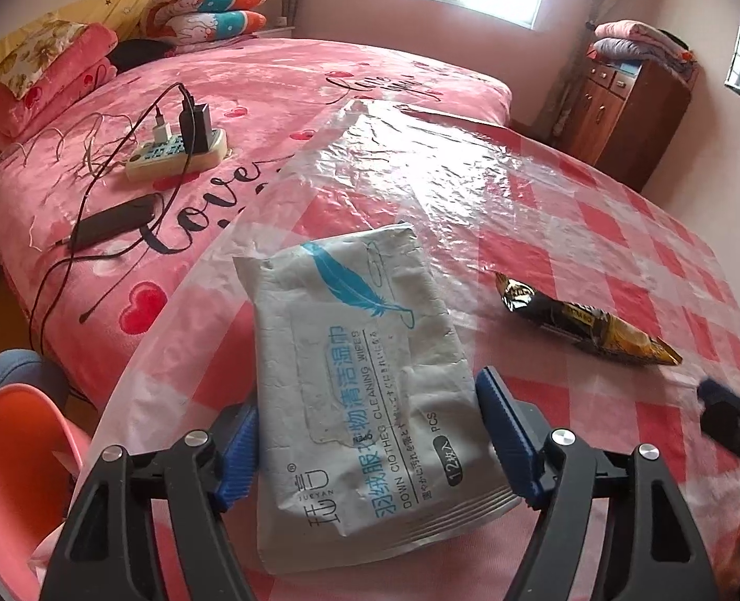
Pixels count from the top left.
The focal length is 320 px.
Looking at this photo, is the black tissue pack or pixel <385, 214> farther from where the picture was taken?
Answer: Not in this picture
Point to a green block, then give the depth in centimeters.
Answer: Not in frame
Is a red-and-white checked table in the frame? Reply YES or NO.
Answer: YES
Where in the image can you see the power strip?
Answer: <176, 153>
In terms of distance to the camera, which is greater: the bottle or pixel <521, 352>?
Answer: Not in the image
